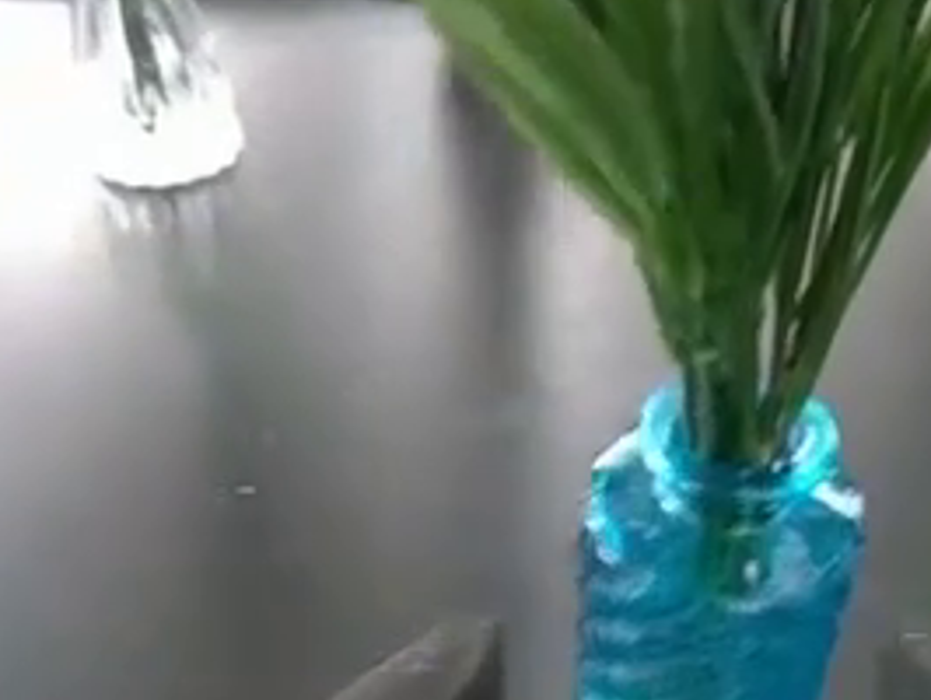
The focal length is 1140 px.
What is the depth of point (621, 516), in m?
0.20
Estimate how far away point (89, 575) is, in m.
0.35
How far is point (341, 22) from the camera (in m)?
0.64
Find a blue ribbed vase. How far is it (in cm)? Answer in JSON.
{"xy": [719, 677], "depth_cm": 21.1}
